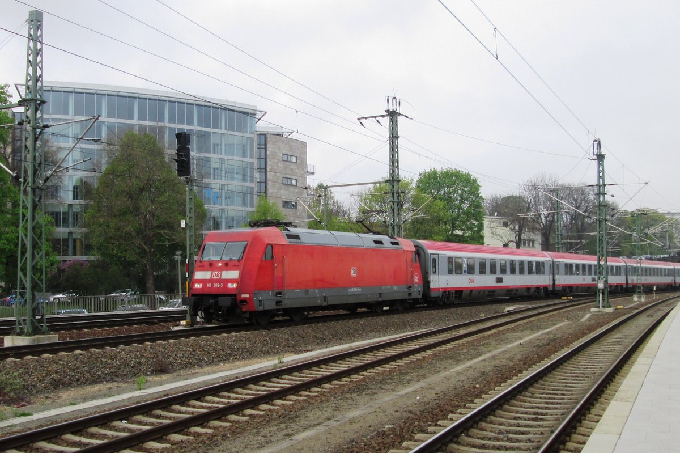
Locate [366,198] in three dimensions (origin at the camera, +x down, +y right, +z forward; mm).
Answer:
(-2813, 2727, 60906)

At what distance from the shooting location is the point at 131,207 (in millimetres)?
47469

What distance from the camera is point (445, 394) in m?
10.1

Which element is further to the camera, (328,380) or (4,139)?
(4,139)

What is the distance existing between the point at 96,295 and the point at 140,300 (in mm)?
13350

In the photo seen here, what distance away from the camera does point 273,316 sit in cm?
1986

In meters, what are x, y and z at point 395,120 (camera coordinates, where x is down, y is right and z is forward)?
(-5.51, 2.90, 31.25)

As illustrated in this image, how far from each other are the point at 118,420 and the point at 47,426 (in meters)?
0.92

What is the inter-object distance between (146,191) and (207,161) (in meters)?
16.6

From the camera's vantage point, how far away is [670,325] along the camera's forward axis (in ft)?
69.1

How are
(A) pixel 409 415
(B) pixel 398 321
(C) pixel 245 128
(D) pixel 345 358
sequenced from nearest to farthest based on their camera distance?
(A) pixel 409 415 < (D) pixel 345 358 < (B) pixel 398 321 < (C) pixel 245 128

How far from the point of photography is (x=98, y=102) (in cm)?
6003

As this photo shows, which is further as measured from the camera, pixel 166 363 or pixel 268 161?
pixel 268 161

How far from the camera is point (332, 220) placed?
58438mm

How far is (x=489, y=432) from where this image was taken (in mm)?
7785

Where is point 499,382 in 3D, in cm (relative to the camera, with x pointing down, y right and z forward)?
(285, 290, 1095)

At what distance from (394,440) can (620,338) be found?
13669 millimetres

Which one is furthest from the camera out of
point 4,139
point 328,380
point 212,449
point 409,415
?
point 4,139

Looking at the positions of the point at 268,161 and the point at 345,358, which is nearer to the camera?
the point at 345,358

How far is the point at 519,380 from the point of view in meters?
11.2

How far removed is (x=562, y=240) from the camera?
74.3 m

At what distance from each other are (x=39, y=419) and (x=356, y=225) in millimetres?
49073

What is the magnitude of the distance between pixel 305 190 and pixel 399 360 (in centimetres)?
6273
